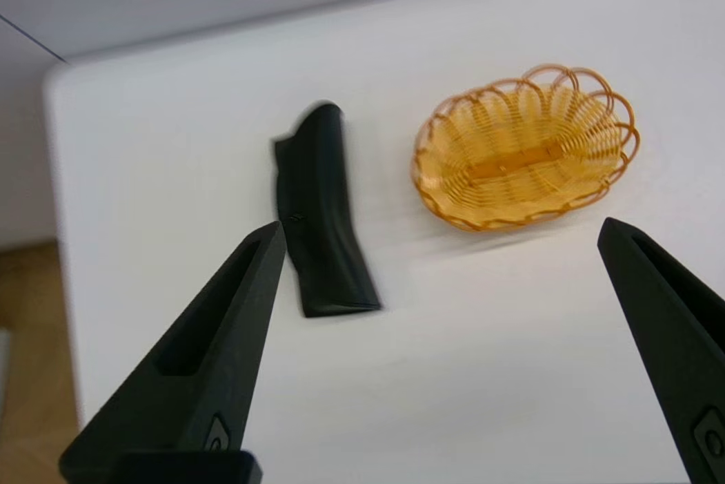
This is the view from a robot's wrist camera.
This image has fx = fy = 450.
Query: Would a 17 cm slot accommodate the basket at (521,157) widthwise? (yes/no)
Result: Yes
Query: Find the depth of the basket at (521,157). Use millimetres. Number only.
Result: 389
